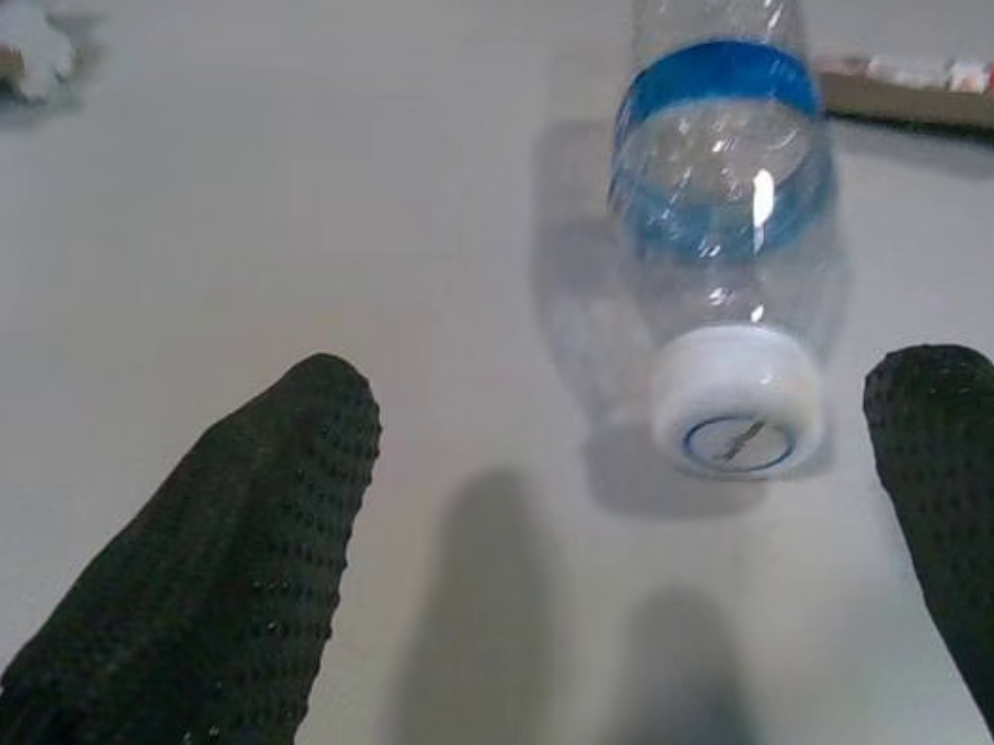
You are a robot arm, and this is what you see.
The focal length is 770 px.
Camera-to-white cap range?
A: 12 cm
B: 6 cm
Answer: A
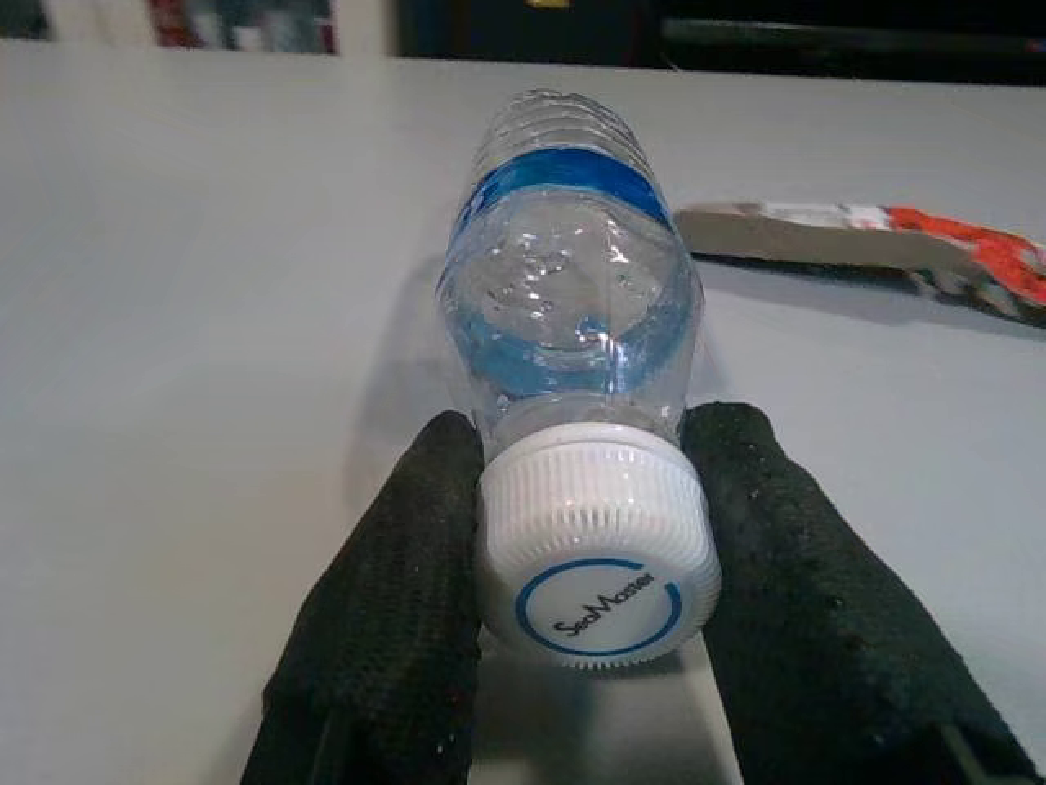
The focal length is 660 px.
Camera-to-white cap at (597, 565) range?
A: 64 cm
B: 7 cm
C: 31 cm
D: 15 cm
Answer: B
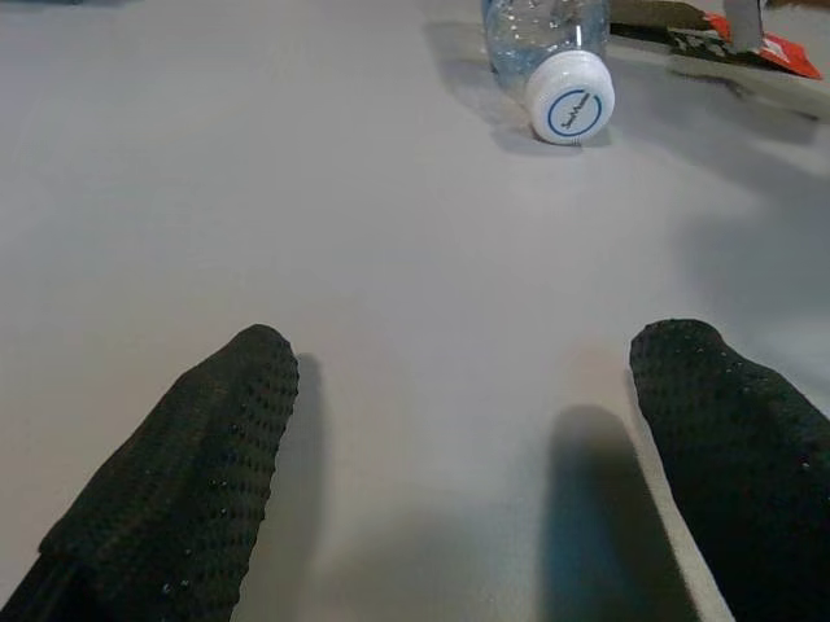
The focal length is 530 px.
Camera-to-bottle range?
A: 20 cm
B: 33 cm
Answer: A
